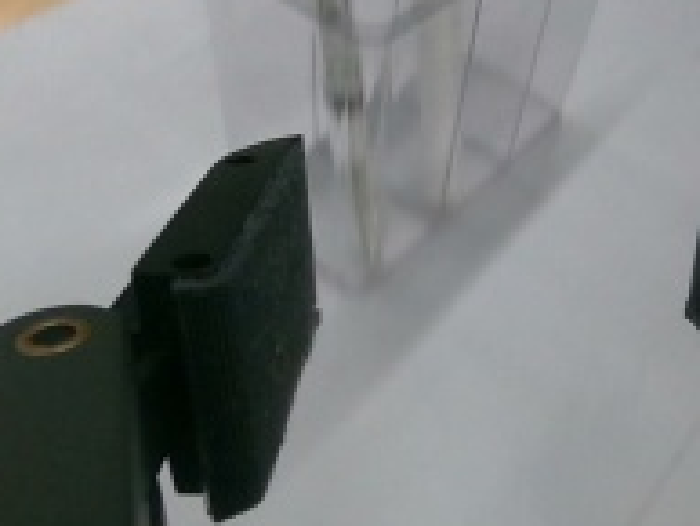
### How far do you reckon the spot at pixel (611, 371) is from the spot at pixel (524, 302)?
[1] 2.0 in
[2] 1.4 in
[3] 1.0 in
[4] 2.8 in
2

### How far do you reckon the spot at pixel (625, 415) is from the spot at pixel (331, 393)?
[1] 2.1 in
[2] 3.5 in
2

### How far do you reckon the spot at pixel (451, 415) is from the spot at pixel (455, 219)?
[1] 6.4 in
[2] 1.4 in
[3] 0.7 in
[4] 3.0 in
4

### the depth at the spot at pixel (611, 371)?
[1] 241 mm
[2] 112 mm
1

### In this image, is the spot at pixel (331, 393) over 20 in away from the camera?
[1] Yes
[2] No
2

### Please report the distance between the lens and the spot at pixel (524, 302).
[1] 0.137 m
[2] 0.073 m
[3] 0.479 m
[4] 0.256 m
4

